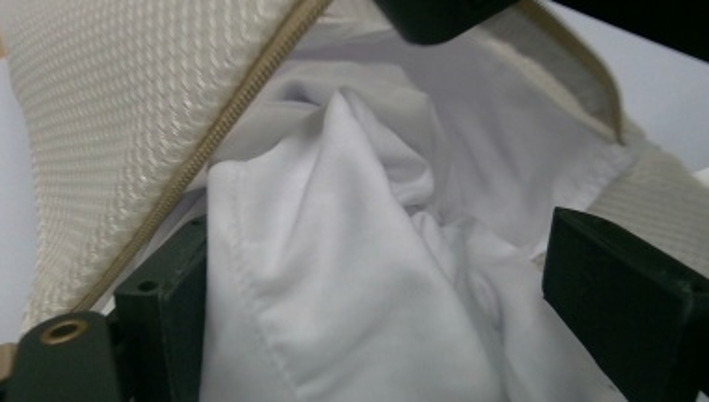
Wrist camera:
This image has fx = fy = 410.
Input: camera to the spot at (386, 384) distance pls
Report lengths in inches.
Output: Maybe 2.5 in.
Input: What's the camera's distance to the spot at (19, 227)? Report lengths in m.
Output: About 0.190 m.
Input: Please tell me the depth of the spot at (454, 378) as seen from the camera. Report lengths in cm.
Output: That's 6.3 cm.
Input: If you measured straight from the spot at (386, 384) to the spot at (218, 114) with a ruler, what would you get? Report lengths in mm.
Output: That's roughly 54 mm.
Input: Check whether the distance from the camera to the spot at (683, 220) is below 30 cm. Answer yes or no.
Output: yes
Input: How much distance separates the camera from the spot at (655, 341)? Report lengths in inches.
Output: The spot at (655, 341) sits about 2.6 in away.
